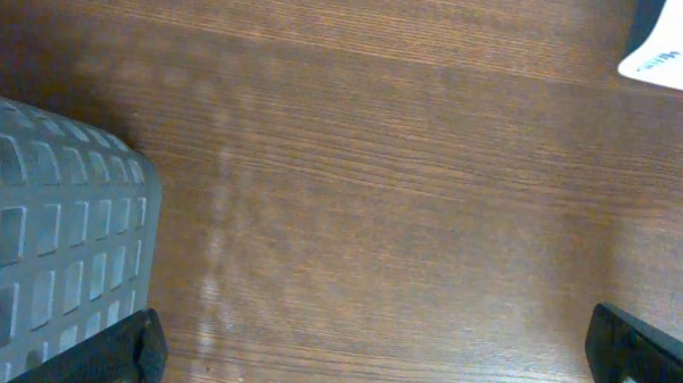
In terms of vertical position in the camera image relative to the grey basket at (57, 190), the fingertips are further down.
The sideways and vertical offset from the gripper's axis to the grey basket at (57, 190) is 0.157 metres to the left and 0.024 metres down.
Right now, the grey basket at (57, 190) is 0.195 metres from the gripper tips.
